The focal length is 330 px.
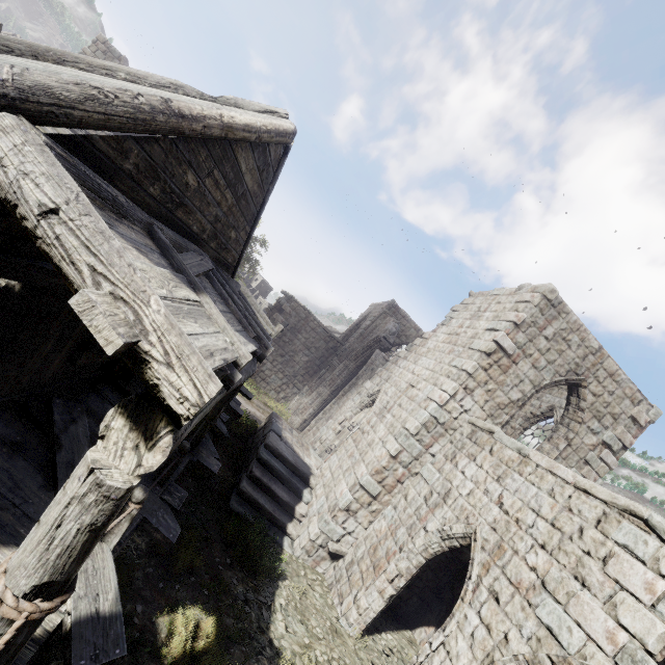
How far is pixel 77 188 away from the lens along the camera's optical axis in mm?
2453

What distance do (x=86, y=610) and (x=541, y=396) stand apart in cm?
1642

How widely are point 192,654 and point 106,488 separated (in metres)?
3.89

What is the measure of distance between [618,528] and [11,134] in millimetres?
8643

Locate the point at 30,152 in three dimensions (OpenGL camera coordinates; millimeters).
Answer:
(-2087, 1246, -2299)

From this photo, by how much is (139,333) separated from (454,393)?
9185mm

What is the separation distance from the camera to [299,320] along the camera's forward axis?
23547 millimetres

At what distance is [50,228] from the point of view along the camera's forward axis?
2246 mm

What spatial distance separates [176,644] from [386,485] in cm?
649

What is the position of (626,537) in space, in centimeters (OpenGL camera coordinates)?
(454, -317, -514)

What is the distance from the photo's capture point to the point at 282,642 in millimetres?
5988

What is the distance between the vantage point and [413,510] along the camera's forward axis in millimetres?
8977

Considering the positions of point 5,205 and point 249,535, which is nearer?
point 5,205

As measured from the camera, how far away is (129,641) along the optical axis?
13.7 feet

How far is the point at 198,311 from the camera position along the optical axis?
4.24 meters

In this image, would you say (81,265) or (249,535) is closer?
(81,265)

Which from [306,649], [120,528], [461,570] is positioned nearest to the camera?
[120,528]

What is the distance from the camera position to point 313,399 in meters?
20.6

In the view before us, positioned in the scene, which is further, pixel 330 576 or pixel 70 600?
pixel 330 576

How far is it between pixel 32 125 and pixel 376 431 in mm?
10815

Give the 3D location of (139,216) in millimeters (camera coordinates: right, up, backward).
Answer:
(-2430, 1460, -4191)

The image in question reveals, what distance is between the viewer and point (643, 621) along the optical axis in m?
4.35

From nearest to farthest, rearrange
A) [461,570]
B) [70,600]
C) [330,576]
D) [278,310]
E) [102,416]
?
[70,600] < [102,416] < [330,576] < [461,570] < [278,310]
